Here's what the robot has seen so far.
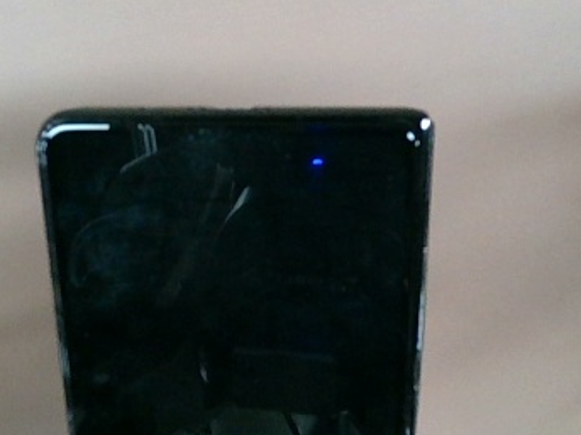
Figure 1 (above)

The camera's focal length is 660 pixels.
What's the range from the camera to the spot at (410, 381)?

approx. 12.5 cm

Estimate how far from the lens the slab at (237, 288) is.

approx. 12.3 cm

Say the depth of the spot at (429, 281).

approx. 35.4 cm

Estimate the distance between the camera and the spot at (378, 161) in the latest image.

approx. 11.5 cm

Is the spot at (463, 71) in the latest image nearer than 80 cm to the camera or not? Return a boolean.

true

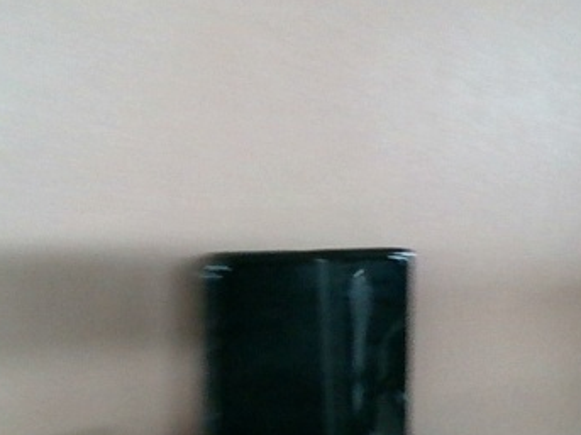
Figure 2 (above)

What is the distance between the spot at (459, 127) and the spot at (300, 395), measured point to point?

approx. 10.9 cm

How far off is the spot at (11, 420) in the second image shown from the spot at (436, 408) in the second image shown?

approx. 14.3 cm

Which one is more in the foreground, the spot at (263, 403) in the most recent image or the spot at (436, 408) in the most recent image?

the spot at (263, 403) in the most recent image

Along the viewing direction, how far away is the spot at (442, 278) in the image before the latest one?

approx. 35.7 cm

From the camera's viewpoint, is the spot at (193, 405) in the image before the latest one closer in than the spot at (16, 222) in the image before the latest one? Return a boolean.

true

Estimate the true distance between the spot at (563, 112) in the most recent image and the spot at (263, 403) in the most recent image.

approx. 16.0 cm

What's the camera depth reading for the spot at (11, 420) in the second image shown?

approx. 17.7 cm

